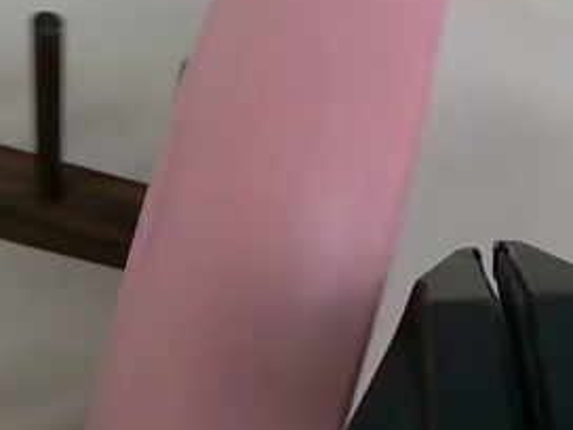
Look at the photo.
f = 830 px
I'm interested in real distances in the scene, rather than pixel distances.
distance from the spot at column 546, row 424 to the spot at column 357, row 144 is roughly 3.8 centimeters
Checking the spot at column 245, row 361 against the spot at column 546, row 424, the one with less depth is the spot at column 546, row 424.
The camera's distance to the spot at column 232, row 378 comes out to 8.9 centimeters.
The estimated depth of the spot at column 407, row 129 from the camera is 9.2 centimeters.
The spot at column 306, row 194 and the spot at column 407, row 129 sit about 1.4 centimeters from each other.
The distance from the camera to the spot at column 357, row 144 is 9.1 centimeters.
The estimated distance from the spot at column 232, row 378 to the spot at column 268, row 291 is 1.0 centimeters.
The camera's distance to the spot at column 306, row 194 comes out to 9.0 centimeters.
